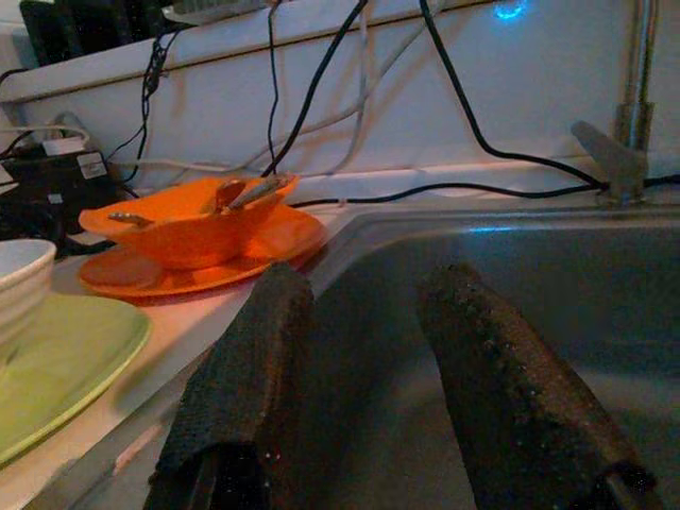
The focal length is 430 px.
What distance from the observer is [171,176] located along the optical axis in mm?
604

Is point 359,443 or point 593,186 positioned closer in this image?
point 359,443

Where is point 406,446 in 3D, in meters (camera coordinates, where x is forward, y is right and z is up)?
(0.360, 0.057, -0.166)

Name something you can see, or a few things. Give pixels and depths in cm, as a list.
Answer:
- orange bowl (185,227): 31.6 cm

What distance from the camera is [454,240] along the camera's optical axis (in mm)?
394

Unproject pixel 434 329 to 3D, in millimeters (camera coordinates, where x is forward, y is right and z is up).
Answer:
(93, 21, -17)

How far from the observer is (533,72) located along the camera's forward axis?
392mm

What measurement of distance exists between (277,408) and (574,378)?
0.045 meters

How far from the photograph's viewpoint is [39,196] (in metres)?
0.566

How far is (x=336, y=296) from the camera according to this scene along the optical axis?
1.065 feet

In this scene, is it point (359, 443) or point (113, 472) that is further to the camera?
point (359, 443)

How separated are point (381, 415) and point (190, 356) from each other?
197mm

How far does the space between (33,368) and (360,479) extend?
235mm

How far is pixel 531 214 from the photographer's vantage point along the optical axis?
389mm

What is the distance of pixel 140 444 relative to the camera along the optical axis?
0.173 m

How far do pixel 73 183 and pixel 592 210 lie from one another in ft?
2.045

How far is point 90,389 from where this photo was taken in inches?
7.61

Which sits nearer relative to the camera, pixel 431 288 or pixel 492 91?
pixel 431 288
